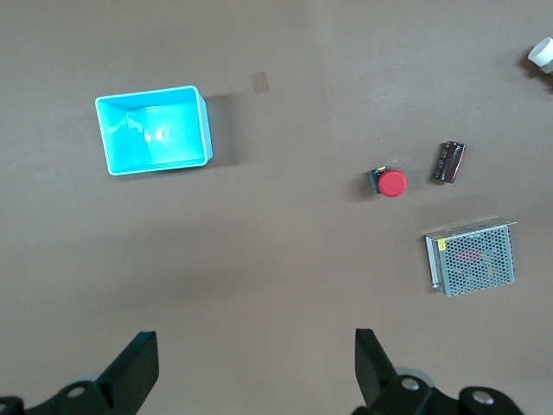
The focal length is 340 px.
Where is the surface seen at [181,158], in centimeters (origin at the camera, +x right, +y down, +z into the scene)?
(-15.7, -8.5, 54.0)

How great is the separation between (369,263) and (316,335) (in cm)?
16.0

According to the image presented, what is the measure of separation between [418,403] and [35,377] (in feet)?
2.50

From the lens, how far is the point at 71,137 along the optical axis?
53.6 centimetres

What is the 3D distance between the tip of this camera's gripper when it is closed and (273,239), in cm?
39.7

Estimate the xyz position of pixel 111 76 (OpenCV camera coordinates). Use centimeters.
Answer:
(-26.1, -21.0, 51.8)

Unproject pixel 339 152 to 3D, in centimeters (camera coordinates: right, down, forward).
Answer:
(9.5, -9.3, 53.3)

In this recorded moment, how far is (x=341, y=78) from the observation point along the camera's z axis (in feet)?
1.68

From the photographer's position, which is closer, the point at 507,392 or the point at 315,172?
the point at 315,172

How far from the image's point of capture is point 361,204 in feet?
1.80

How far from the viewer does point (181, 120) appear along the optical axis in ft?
1.74

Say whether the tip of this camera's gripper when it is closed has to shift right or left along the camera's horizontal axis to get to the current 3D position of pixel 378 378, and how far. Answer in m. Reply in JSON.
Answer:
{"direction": "right", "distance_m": 0.044}

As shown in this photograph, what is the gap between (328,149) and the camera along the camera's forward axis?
0.53 metres

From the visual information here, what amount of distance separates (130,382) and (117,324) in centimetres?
54.4

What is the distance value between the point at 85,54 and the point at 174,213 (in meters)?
0.28

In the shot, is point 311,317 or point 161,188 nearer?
point 161,188

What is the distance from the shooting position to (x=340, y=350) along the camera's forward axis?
23.47 inches

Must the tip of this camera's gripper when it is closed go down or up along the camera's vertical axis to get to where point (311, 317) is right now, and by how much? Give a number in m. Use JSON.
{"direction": "down", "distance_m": 0.124}

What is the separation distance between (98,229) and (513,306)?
0.72 m

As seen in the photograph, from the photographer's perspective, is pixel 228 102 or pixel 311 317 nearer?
pixel 228 102

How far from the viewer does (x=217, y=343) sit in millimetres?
598

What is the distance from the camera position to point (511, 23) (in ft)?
1.61

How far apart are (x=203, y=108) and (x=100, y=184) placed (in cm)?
21.9

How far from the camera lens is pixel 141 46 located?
20.04 inches

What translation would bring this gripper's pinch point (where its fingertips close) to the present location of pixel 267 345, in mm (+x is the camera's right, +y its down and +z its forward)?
(-11, 177, 432)
